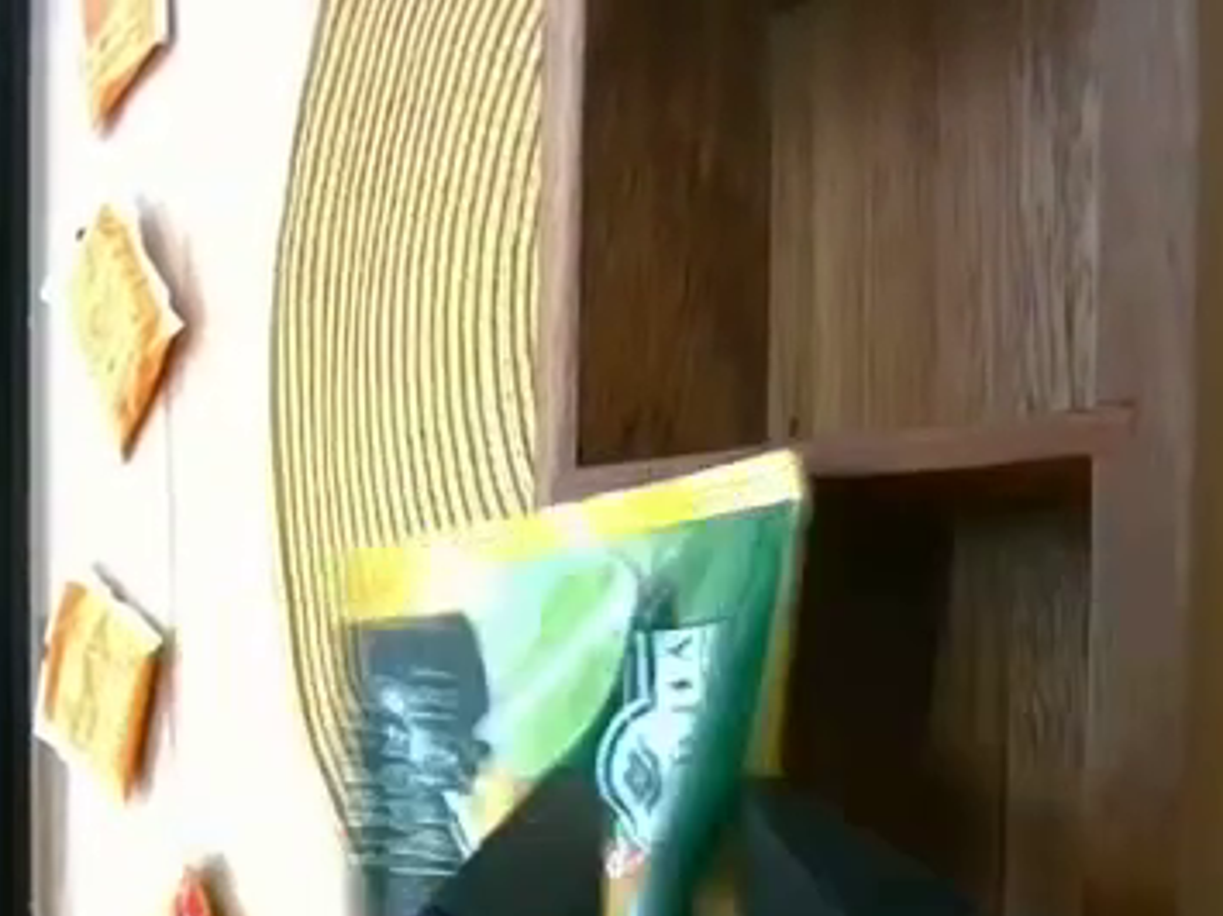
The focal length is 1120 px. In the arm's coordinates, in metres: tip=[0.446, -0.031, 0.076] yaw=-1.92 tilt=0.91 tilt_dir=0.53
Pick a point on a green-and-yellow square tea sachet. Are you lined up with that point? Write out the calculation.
Green-and-yellow square tea sachet: pixel (570, 773)
Going straight down, the gripper lands at: (681, 821)
Error right in the image ≈ -0.005 m
Error up in the image ≈ 0.005 m
Image right, in the arm's axes = (cos(yaw), sin(yaw)) = (cos(-1.92), sin(-1.92)) = (-0.342, -0.940)
Image up, in the arm's axes = (-sin(yaw), cos(yaw)) = (0.940, -0.342)
Move = error right × image right + error up × image up = -0.005 × (-0.342, -0.940) + 0.005 × (0.940, -0.342) = (0.006, 0.003) m
New position = tip + move = (0.446, -0.031) + (0.006, 0.003) = (0.452, -0.028) m
Distance to move = √(0.006² + 0.003²) = 0.007 m
Lined up (within 0.02 m)? 0.007 < 0.02, so yes
